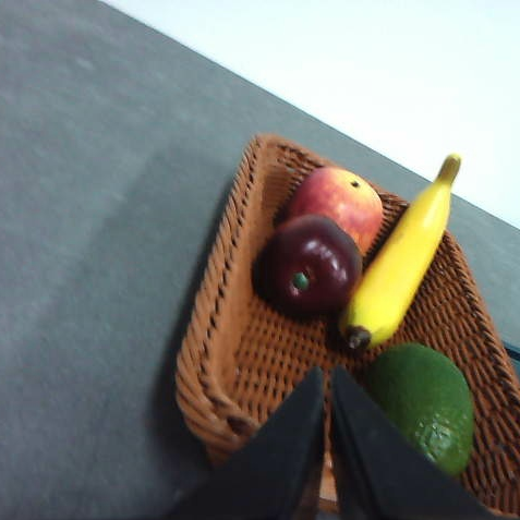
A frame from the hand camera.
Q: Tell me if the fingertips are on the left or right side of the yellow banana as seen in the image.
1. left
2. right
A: 1. left
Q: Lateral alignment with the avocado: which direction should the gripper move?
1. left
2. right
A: 2. right
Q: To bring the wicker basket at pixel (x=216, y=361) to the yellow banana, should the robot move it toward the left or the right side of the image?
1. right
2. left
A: 1. right
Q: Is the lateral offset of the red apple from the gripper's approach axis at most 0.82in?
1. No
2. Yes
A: 2. Yes
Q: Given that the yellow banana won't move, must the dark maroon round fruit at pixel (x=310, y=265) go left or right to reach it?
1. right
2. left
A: 1. right
